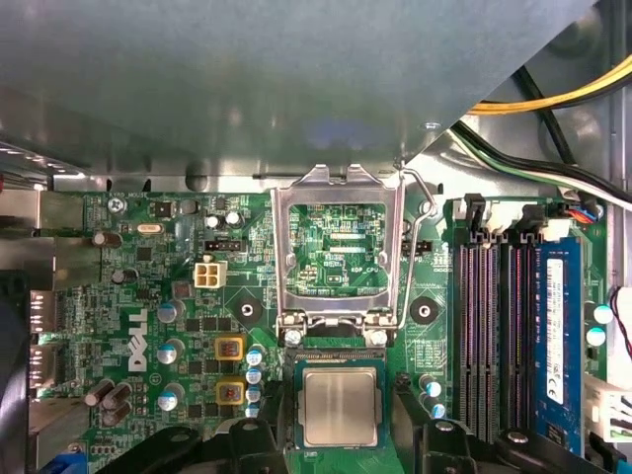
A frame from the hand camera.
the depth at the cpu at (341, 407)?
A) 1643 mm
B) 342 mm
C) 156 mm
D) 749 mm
C
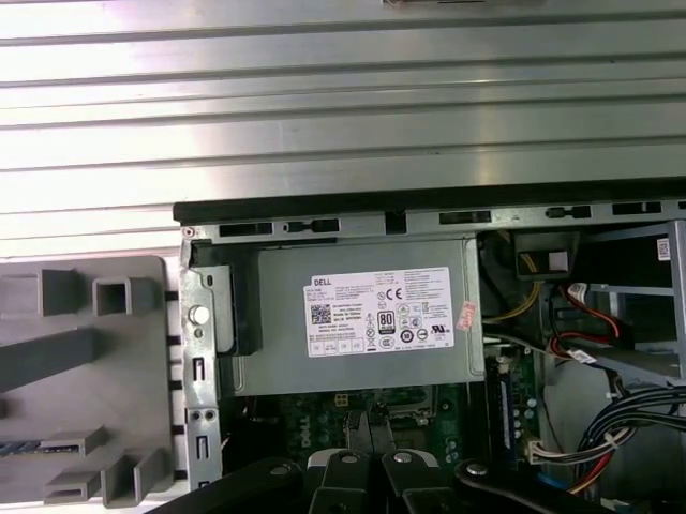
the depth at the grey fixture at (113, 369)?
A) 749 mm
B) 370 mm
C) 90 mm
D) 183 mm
B
